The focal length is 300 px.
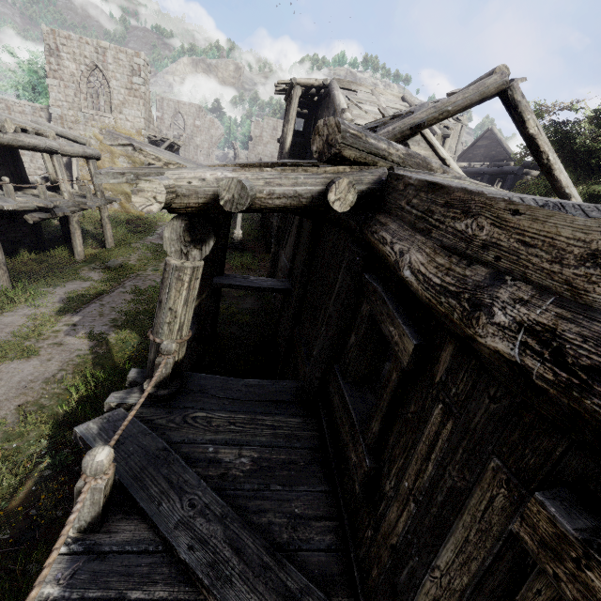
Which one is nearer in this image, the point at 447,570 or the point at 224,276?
the point at 447,570

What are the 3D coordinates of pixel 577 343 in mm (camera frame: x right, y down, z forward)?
(974, 151, 1059)

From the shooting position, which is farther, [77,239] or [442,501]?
[77,239]

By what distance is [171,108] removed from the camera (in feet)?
139

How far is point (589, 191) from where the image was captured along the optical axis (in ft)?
34.4

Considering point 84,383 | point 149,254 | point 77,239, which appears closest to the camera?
point 84,383

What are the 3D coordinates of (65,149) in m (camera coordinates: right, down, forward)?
(-10.13, -6.49, 12.95)

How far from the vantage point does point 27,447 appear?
5113 mm

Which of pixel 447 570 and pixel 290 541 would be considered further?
pixel 290 541

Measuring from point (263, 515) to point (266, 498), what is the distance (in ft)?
0.52

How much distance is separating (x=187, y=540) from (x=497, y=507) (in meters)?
2.30

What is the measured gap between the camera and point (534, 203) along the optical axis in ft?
4.64

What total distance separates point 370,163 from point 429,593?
149 inches

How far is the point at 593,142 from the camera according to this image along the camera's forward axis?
1126 centimetres

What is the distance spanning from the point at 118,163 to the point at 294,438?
2710 cm

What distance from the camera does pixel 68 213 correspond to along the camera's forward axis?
40.5ft

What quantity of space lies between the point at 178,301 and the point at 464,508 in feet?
10.6

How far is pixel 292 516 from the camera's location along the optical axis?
279 centimetres

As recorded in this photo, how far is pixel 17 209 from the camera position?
35.4 feet

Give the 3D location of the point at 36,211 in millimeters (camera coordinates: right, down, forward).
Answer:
(-10357, -3477, 11773)

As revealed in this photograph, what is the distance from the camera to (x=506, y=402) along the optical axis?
1.42 m

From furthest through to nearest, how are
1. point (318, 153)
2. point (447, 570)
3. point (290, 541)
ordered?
point (318, 153), point (290, 541), point (447, 570)

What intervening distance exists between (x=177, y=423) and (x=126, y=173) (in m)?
3.04
